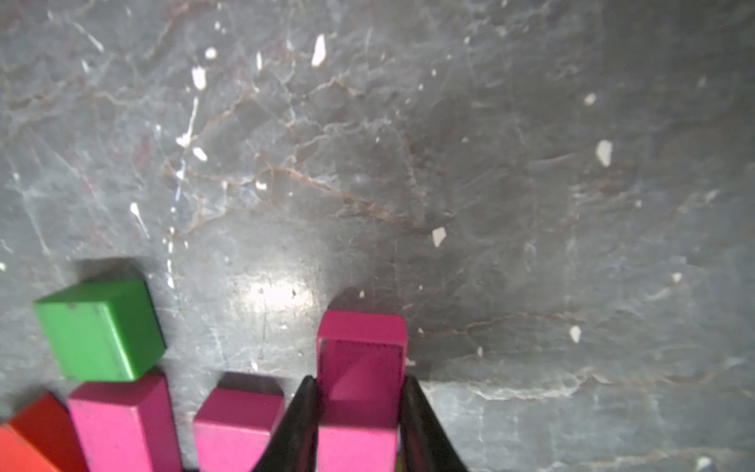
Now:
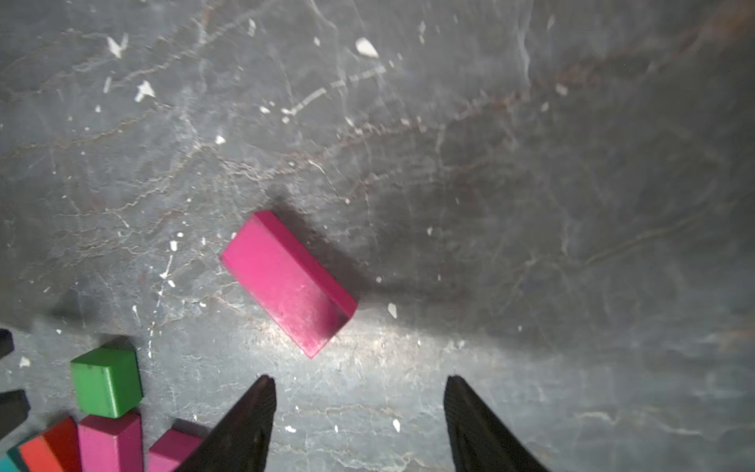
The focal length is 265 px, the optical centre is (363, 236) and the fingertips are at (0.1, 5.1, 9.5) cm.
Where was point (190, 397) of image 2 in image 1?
[245, 338]
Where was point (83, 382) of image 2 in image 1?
[65, 333]
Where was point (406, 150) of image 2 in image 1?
out of view
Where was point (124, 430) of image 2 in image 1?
[146, 397]
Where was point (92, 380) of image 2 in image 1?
[82, 328]
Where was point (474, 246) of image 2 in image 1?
out of view
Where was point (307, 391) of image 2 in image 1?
[440, 304]
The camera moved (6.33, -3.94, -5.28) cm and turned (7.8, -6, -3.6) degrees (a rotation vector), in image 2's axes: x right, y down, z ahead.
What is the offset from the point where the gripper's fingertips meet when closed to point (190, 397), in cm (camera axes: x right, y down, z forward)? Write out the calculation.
In image 1: (245, 338)
Lens distortion: small
Without the rotation = (245, 338) rotated by (-7.8, 6, 3.6) degrees = (264, 369)
Disparity in x = 264 − 190 = 74 px
Pixels from centre = 264 − 363 = -99 px
Depth = (focal length × move right − pixels from centre × move ahead) / disparity = (265 × 6.33 − (-99) × (-5.28)) / 74 = (1677.45 − 522.72) / 74 = 1154.73 / 74 = 15.6 cm
Right of the camera ≈ -10.2 cm
Down from the camera ≈ 8.8 cm
From the fingertips = (right, down, depth) − fingertips = (-10.2, 8.8, 15.6) − (0.1, 5.1, 9.5) = (-10.3, 3.7, 6.1) cm
Between the fingers? no
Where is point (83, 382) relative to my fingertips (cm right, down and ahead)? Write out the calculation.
In image 1: (65, 333)
Lens distortion: small, but non-square pixels can throw off triangulation
Estimated depth ≈ 14.9 cm
Right of the camera ≈ -15.8 cm
Down from the camera ≈ 7.7 cm
From the fingertips = (right, down, depth) − fingertips = (-15.8, 7.7, 14.9) − (0.1, 5.1, 9.5) = (-15.9, 2.6, 5.4) cm
Between the fingers? no
